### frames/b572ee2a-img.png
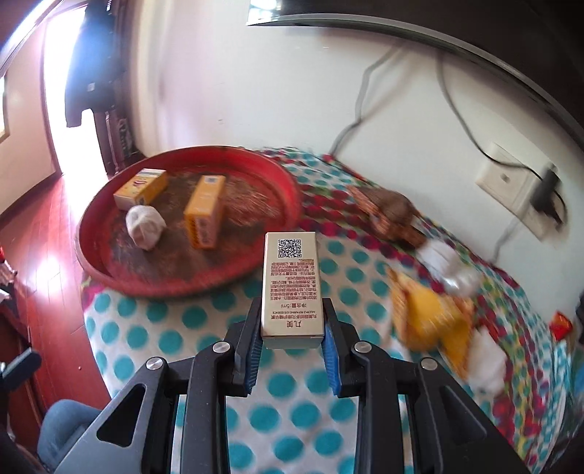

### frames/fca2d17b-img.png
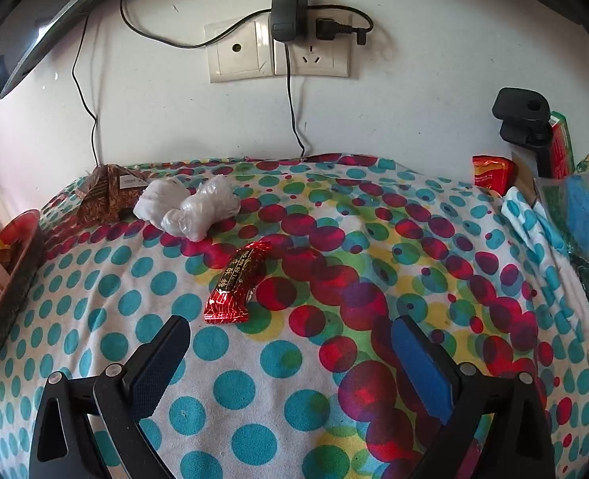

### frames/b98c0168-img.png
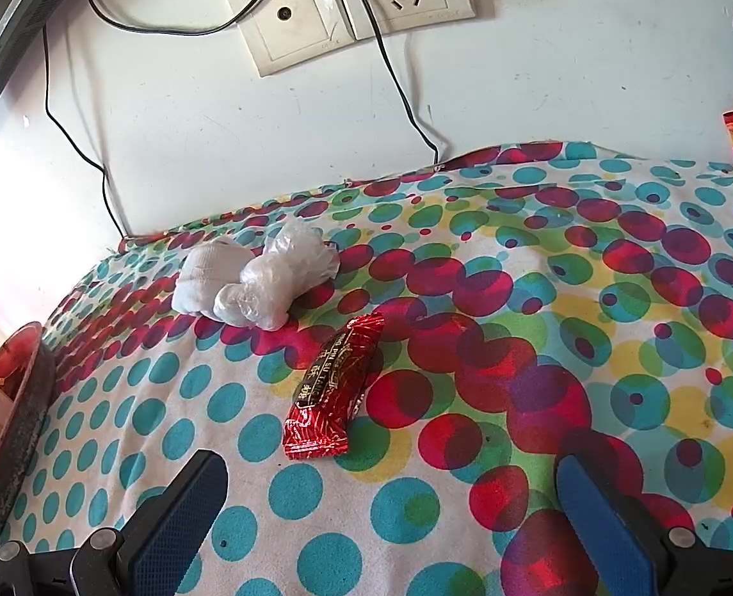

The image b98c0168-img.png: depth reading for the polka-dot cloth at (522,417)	125 millimeters.
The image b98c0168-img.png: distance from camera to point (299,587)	107 millimeters.
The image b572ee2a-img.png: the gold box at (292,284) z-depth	108 millimeters.
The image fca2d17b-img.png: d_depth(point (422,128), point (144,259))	64 millimeters.
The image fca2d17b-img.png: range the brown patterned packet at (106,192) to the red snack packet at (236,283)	193 millimeters.
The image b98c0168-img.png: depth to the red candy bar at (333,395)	149 millimeters.
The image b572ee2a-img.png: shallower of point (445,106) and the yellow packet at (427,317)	The yellow packet at (427,317).
